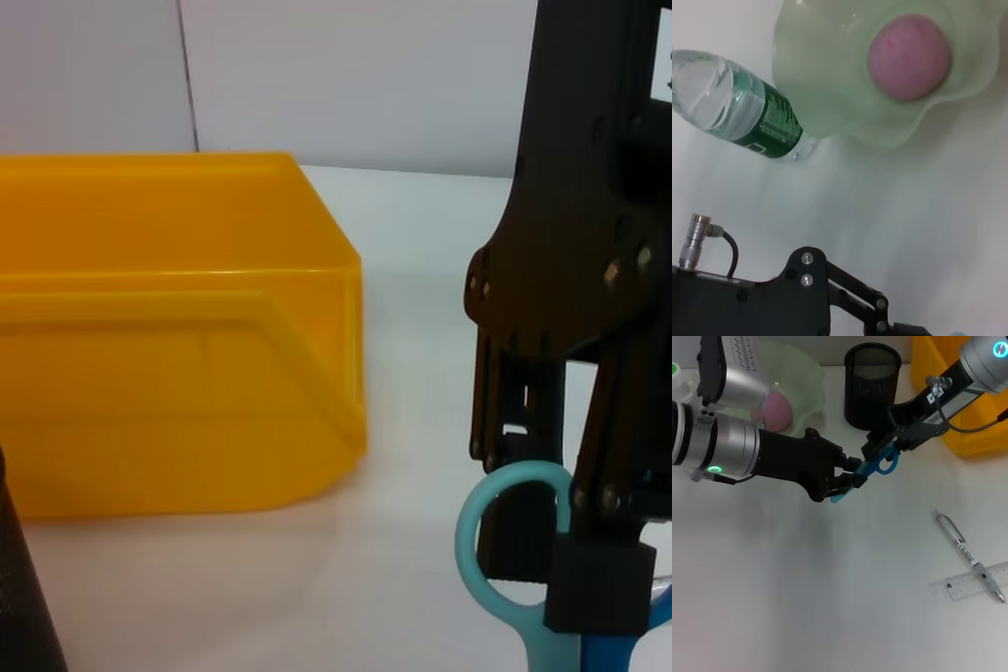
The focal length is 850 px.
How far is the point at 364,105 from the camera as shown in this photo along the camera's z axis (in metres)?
0.707

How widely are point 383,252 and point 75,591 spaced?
32.5 cm

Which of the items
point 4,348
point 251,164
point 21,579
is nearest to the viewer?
point 21,579

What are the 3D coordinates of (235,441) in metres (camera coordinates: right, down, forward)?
(-0.041, 0.043, 0.350)

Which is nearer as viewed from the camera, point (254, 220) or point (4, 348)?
point (4, 348)

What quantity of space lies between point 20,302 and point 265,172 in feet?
0.494

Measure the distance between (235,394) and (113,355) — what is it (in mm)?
48

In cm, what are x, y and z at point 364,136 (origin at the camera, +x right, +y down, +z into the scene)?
(2.4, -16.9, 72.1)

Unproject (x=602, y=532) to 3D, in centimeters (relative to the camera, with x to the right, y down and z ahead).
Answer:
(5.3, 3.9, 16.8)

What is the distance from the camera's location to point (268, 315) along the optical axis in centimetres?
30.9

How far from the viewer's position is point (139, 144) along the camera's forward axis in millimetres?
752

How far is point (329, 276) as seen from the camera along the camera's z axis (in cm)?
43.9

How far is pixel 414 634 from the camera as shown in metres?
0.323

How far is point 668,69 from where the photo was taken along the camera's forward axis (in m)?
0.162

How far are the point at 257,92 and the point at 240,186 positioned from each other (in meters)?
0.325

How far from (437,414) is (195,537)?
0.139 meters

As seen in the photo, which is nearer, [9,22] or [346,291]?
[346,291]

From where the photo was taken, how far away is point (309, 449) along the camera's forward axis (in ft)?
1.158

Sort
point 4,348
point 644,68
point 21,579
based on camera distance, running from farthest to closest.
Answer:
point 4,348
point 21,579
point 644,68

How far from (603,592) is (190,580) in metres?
0.220

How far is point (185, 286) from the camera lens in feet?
1.460

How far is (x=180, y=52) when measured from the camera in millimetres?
707

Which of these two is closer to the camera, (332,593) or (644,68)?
(644,68)
